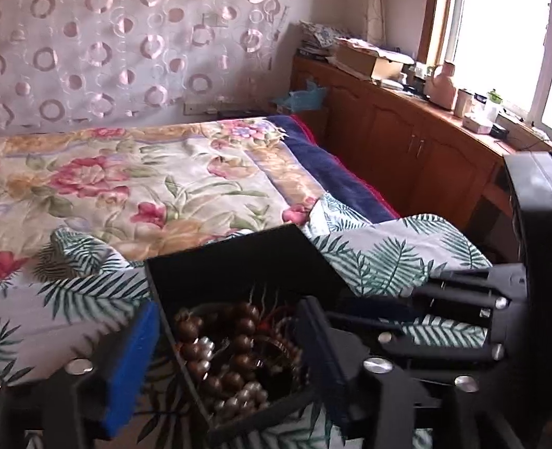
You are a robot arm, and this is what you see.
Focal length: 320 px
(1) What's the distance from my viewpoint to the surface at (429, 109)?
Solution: about 1.31 meters
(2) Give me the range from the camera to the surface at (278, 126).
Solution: about 1.36 meters
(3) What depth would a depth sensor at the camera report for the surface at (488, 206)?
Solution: about 1.22 meters
